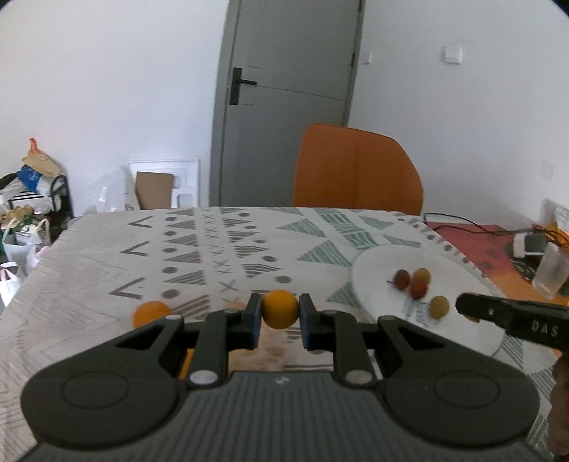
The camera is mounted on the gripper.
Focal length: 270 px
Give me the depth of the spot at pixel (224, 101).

about 137.3 centimeters

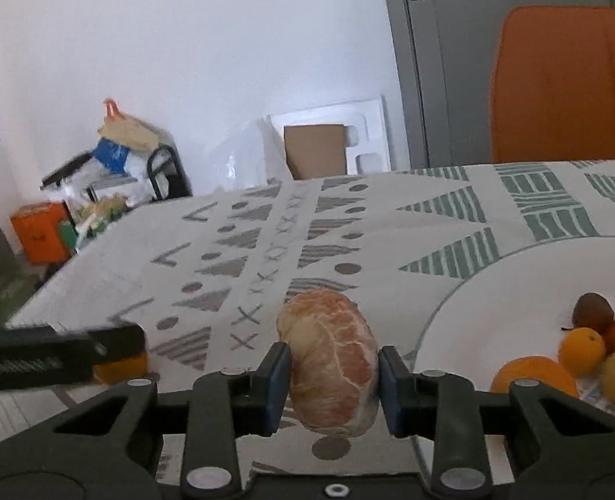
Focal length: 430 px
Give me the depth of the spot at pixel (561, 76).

about 52.6 centimeters

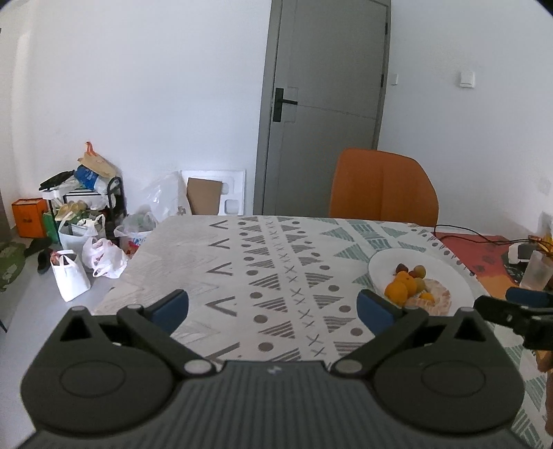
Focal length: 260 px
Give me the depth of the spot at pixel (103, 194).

about 142.9 centimeters

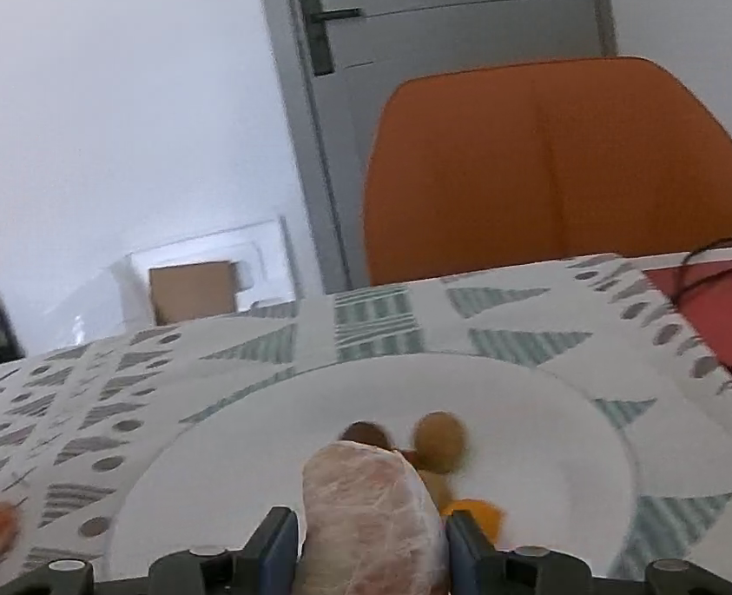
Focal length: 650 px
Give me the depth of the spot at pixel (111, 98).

about 159.7 centimeters

